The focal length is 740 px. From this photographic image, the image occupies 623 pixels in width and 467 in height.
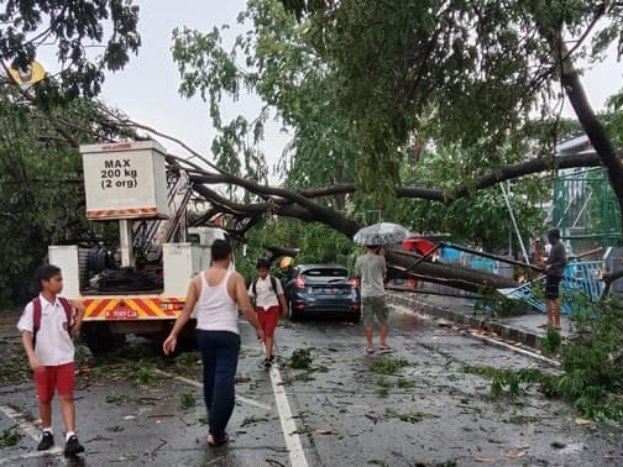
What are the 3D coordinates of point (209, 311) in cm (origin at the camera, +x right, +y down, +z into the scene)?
(-85, 65, 615)

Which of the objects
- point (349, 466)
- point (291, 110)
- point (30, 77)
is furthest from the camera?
point (291, 110)

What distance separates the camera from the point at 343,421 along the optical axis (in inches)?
275

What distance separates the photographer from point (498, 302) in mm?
15969

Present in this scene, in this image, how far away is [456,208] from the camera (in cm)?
2166

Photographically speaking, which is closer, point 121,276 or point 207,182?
point 121,276

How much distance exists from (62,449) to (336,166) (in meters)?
19.2

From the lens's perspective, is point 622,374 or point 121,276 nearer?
point 622,374

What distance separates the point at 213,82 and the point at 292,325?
11.8 m

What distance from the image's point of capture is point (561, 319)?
14.8 m

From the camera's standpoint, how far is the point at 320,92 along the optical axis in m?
22.9

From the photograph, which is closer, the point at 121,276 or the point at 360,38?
the point at 360,38

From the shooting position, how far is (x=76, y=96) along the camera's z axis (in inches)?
297

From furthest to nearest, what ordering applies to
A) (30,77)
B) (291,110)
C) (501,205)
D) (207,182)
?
(291,110)
(501,205)
(207,182)
(30,77)

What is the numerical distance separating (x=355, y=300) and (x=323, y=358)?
612 centimetres

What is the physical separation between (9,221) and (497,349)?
11159 mm

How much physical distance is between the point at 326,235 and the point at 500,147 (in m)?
12.8

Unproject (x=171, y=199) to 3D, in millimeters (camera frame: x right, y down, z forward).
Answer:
(-2348, -569, 12328)

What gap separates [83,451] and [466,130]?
207 inches

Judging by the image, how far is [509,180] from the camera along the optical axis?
16900 mm

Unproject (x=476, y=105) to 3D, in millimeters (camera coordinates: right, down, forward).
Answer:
(1801, -1399, 8226)

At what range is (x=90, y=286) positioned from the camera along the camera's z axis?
11.1m

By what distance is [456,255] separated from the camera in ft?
91.4
